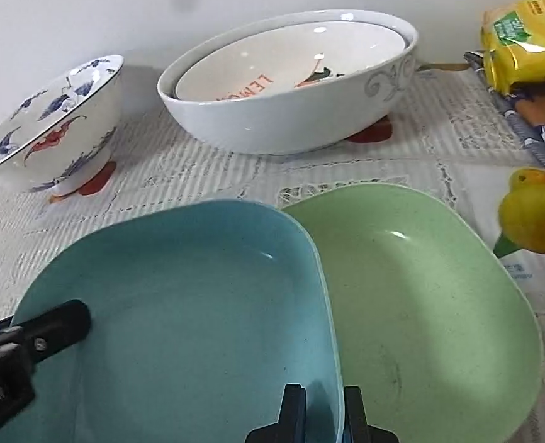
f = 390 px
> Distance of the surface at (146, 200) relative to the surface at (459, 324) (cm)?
Roughly 23.4 centimeters
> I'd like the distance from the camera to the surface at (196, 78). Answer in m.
Roughly 0.318 meters
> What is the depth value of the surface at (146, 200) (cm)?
Roughly 29.0 centimeters
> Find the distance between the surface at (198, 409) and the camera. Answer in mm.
Roughly 143 millimeters
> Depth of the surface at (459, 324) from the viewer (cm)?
Roughly 15.8 centimeters
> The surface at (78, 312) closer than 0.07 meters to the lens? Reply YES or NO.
NO
